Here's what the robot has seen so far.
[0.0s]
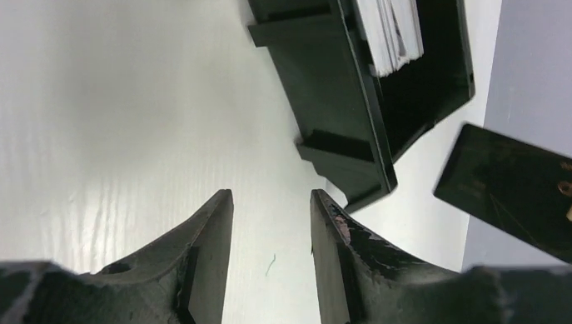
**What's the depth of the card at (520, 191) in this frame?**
207 millimeters.

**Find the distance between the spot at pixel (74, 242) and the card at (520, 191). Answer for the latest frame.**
Close to 243 millimeters.

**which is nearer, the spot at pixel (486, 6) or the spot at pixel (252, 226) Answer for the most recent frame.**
Looks like the spot at pixel (252, 226).

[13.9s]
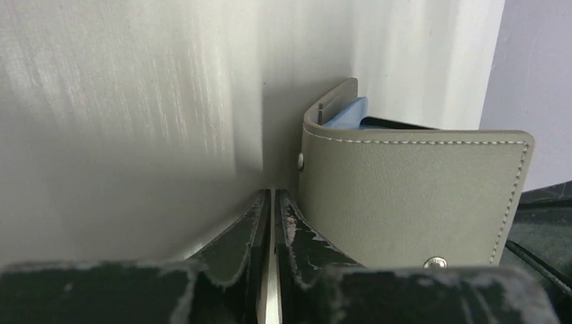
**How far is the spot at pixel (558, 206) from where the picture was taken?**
144 millimeters.

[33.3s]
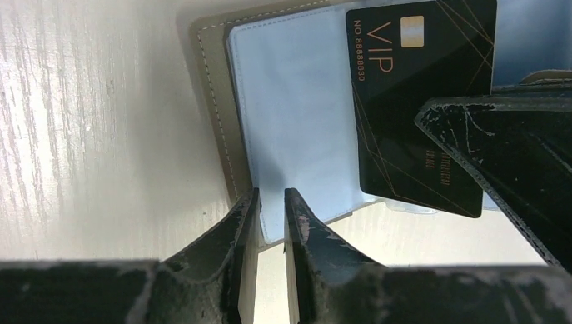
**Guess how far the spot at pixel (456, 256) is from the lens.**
The depth is 228 millimeters.

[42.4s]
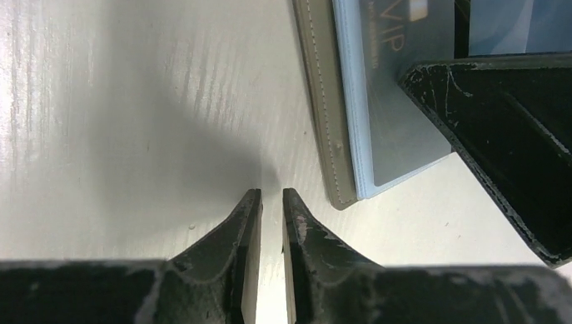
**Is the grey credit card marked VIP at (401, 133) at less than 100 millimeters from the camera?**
No

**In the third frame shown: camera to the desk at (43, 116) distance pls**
Around 117 millimeters.

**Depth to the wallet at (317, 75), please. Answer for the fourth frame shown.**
Close to 142 millimeters.

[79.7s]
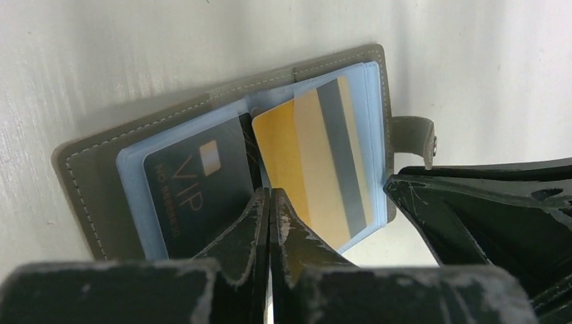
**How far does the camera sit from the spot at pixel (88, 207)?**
Looks like 126 millimeters.

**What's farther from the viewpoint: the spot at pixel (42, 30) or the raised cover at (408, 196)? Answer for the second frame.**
The raised cover at (408, 196), I'd say.

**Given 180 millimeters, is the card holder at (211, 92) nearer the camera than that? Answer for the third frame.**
Yes

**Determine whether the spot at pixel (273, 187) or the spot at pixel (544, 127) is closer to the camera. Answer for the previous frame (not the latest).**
The spot at pixel (544, 127) is in front.

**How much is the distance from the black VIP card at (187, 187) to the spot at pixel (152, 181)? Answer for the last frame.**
Around 13 millimeters, point to point.

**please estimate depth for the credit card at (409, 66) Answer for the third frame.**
Its depth is about 140 millimeters.

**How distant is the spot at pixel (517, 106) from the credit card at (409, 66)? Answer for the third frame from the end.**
It comes to 41 millimeters.

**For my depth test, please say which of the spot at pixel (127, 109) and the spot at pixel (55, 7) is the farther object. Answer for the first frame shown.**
The farther one is the spot at pixel (127, 109).

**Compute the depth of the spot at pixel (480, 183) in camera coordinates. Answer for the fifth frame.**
It's about 153 millimeters away.

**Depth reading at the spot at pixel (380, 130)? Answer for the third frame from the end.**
The spot at pixel (380, 130) sits about 157 millimeters away.

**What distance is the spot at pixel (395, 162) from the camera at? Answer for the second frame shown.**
Approximately 119 millimeters.

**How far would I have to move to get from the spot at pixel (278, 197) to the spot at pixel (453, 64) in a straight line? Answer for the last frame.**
I get 162 millimeters.

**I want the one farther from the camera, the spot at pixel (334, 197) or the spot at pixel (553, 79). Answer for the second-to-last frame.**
The spot at pixel (334, 197) is deeper.

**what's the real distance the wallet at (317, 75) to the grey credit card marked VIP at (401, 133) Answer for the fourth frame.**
I get 48 millimeters.

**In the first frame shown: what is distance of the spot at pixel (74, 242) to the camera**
I'd say 178 millimeters.

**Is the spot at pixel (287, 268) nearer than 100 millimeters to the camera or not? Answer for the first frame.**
No

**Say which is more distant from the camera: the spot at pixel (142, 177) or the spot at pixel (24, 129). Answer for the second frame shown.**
Probably the spot at pixel (142, 177).

